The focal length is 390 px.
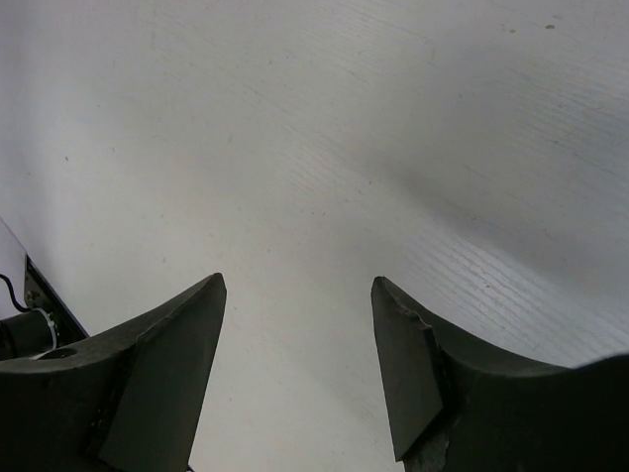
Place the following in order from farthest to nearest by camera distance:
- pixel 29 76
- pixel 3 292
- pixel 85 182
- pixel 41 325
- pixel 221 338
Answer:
pixel 3 292 > pixel 41 325 > pixel 29 76 > pixel 85 182 > pixel 221 338

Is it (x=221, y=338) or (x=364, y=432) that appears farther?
(x=221, y=338)

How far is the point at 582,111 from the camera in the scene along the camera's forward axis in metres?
0.17

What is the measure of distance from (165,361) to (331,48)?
206 millimetres

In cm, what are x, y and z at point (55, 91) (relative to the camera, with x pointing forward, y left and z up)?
(44.0, 29.5, 16.5)

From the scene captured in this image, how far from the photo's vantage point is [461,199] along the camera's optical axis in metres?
0.21

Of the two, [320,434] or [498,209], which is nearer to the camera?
[498,209]

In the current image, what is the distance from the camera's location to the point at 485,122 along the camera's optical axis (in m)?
0.19

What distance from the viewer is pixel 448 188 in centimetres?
20.9

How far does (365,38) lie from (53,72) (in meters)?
0.39

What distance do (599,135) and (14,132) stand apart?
2.155 ft

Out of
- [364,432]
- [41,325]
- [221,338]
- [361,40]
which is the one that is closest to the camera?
[361,40]

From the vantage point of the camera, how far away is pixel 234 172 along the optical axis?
29.8 centimetres

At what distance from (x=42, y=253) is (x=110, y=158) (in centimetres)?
26.1

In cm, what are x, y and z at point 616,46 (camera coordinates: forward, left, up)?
(15.9, -12.4, 7.8)

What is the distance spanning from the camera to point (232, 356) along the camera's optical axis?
0.34 metres

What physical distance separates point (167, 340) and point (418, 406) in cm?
6.1

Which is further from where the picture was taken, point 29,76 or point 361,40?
point 29,76

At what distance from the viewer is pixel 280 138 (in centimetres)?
26.7

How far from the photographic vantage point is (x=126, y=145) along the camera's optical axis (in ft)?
1.24

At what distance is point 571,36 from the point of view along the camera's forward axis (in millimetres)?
167

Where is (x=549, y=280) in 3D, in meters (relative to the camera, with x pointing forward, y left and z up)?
(0.188, -0.115, -0.022)

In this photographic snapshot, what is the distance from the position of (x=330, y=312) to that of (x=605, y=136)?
18.3 centimetres
